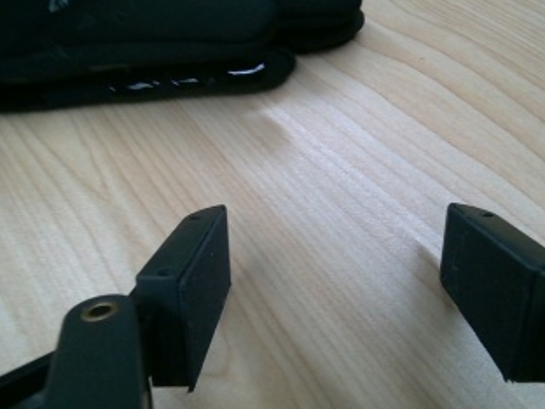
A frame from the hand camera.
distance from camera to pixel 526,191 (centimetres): 11.3
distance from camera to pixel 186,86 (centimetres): 13.8
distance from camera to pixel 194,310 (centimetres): 7.2
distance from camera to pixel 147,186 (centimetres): 12.6
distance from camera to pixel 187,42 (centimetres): 13.2
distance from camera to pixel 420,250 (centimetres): 10.9
